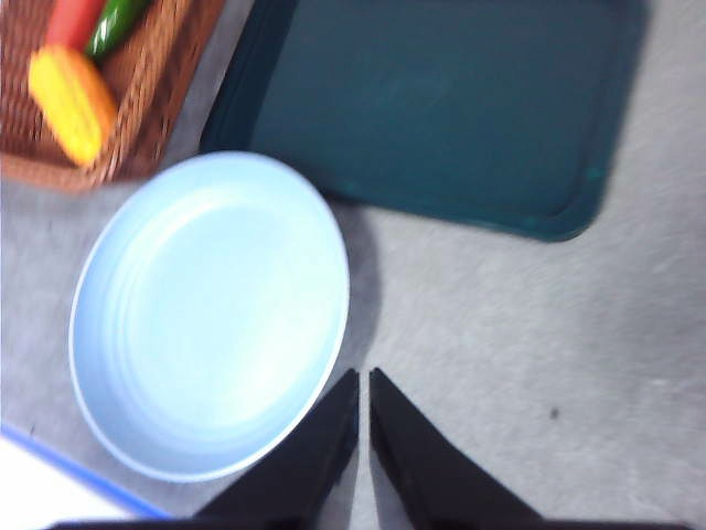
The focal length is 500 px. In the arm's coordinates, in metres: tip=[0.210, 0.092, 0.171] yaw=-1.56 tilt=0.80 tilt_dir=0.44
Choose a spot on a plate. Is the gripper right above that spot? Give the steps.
Plate: at (211, 314)
Spot straight below the gripper: (478, 413)
Offset right in the picture ≈ -0.166 m
Offset up in the picture ≈ 0.063 m
Picture right, in the arm's axes = (cos(yaw), sin(yaw)) = (cos(-1.56), sin(-1.56)) = (0.011, -1.000)
Picture up, in the arm's axes = (-sin(yaw), cos(yaw)) = (1.000, 0.011)
Move = offset right · picture right + offset up · picture up = -0.166 · (0.011, -1.000) + 0.063 · (1.000, 0.011) = (0.061, 0.167) m
Target = tip + move = (0.210, 0.092) + (0.061, 0.167) = (0.271, 0.259) m
Length of the move = √(0.061² + 0.167²) = 0.178 m
Lined up (within 0.02 m)? 0.178 ≥ 0.02, so no
